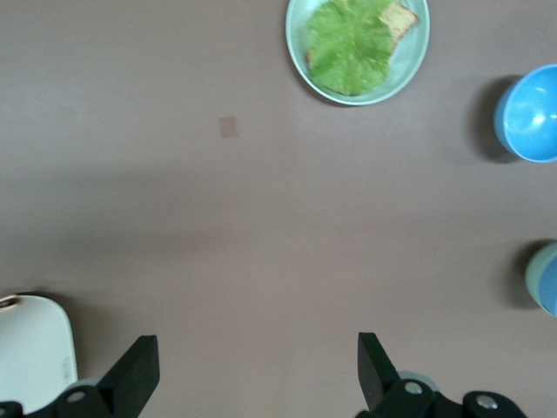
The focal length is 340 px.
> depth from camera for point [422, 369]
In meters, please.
0.623 m or so.
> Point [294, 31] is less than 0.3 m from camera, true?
no
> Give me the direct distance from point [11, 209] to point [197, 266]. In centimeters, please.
My estimate is 28.7 cm.
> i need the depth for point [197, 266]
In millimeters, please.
About 541 mm from the camera.
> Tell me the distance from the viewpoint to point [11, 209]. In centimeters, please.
It's about 49.9 cm away.
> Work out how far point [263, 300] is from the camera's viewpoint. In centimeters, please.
Looks like 56.5 cm.
